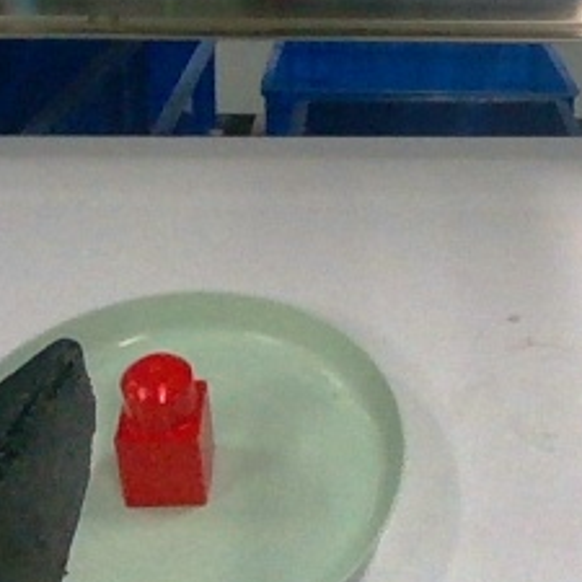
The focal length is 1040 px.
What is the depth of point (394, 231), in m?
0.561
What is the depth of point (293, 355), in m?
0.466
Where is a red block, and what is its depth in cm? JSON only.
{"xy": [164, 433], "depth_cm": 37.8}
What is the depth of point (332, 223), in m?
0.564
